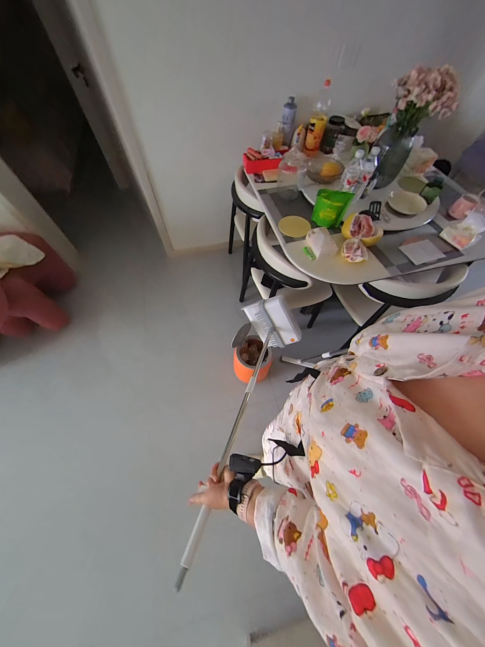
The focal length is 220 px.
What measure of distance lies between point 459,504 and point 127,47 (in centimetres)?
172.1

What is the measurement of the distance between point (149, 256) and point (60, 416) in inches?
65.20

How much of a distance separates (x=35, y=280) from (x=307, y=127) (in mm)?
1968

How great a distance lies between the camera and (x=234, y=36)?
78.6 centimetres

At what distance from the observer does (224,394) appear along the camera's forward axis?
54.84 inches

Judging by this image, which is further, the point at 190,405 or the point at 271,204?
the point at 190,405

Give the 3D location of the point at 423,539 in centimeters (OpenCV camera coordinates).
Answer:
(13.7, 16.4, 16.4)

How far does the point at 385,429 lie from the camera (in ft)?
0.744

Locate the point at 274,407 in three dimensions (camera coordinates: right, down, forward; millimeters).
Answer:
(209, 543, 1401)

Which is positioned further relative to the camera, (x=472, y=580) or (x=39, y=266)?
(x=39, y=266)

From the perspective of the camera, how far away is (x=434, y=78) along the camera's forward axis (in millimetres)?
858

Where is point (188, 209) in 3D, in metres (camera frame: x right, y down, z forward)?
(-0.453, -0.950, 1.798)

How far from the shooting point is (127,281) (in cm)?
243.4

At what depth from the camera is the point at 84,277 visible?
2.041 meters

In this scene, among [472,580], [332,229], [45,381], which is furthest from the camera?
[45,381]

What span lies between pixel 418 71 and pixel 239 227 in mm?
1054

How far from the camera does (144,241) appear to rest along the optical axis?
95.26 inches

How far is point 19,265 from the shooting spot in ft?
4.445

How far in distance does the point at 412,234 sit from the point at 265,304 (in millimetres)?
796

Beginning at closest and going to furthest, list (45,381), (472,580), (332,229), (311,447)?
(472,580)
(311,447)
(332,229)
(45,381)

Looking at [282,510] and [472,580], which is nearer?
[472,580]

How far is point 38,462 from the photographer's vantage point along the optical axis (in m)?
1.509

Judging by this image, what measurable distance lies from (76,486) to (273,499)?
1.757 meters
